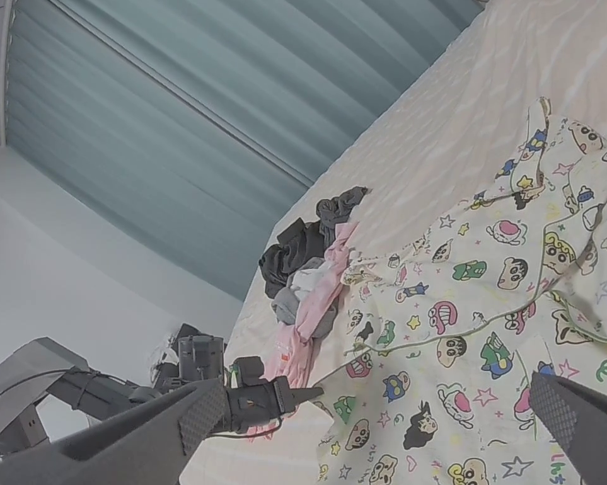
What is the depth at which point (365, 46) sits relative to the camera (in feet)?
4.551

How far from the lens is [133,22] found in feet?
5.069

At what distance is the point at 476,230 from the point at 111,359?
10.166ft

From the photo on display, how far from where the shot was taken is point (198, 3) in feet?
4.629

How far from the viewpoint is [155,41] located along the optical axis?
1.606m

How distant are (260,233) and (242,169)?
0.576 metres

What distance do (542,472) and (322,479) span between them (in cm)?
35.6

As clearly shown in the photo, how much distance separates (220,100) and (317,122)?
0.575 metres

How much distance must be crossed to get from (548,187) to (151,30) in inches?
79.71

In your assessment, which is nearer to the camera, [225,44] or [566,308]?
[566,308]

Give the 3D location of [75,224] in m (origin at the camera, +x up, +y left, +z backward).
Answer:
(0.129, 2.033, -2.658)

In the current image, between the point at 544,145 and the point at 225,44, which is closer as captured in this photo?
the point at 544,145

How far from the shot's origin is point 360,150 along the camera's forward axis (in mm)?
1293

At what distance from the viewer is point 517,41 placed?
1.559 feet

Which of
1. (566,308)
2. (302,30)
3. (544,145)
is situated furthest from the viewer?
(302,30)

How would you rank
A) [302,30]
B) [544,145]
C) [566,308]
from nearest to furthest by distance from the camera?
[566,308] < [544,145] < [302,30]

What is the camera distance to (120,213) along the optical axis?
2.729 meters

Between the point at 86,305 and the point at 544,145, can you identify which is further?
the point at 86,305

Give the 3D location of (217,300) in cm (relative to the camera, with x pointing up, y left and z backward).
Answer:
(-54.6, 81.2, -307.9)

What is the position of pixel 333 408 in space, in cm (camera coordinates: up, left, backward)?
(-27.0, -4.1, -50.2)

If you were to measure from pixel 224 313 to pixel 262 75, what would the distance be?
2164 millimetres

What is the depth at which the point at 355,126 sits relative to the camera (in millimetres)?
1696

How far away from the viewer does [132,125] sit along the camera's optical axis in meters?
2.047
